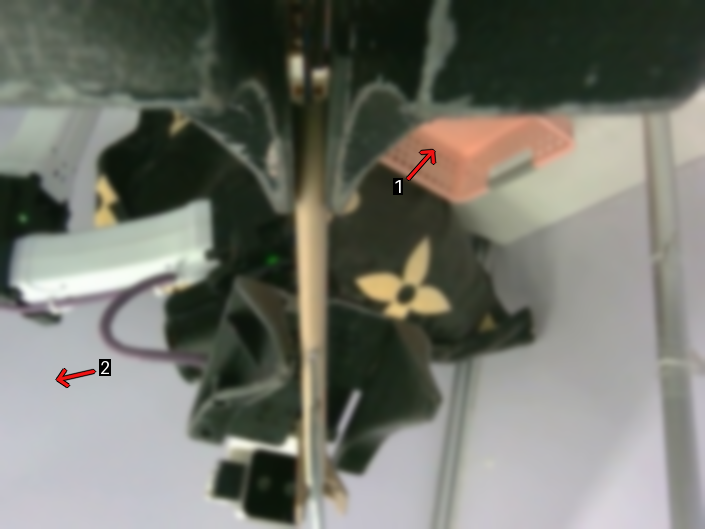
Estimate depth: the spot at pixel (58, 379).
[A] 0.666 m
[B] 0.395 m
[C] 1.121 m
[A]
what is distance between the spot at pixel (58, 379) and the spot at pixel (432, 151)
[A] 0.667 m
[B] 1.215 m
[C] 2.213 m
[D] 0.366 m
[A]
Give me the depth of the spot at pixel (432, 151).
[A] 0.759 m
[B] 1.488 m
[A]
